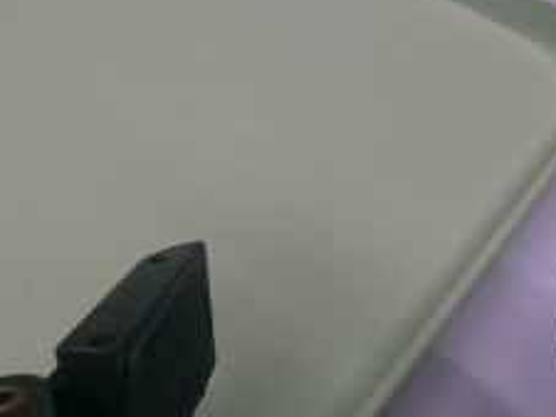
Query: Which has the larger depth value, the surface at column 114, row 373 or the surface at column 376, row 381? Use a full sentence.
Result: From the camera's viewpoint, the farther of the surface at column 114, row 373 and the surface at column 376, row 381 is the surface at column 376, row 381.
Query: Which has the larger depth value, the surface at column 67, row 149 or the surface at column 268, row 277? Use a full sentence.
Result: From the camera's viewpoint, the farther of the surface at column 67, row 149 and the surface at column 268, row 277 is the surface at column 67, row 149.
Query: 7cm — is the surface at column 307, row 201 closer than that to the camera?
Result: nope
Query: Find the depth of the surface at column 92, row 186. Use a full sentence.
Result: The distance from the camera to the surface at column 92, row 186 is 14.8cm.
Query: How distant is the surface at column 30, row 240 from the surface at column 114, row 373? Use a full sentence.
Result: The surface at column 114, row 373 and the surface at column 30, row 240 sit about 8.6cm from each other.
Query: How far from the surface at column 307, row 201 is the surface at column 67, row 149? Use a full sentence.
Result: The distance separating the surface at column 67, row 149 and the surface at column 307, row 201 is roughly 6.7cm.
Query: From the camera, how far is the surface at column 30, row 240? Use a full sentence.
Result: Measured from the camera, the surface at column 30, row 240 is 13.8cm away.
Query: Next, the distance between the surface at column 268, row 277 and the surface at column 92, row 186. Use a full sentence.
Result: A straight line from the surface at column 268, row 277 to the surface at column 92, row 186 would be 5.3cm long.
